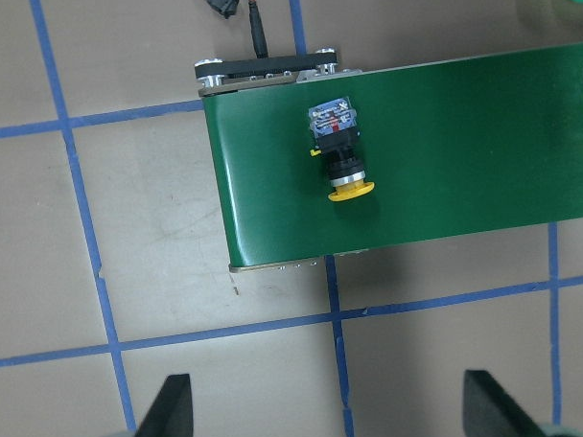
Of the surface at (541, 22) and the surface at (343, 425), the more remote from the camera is the surface at (343, 425).
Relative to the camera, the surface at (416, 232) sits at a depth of 39 centimetres.
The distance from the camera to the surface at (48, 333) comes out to 47 centimetres.
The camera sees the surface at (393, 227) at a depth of 39 centimetres.
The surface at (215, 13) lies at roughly 42 centimetres from the camera.
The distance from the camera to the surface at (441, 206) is 39 centimetres.
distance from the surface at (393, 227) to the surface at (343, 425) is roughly 26 centimetres
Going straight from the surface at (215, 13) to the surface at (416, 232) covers 28 centimetres.
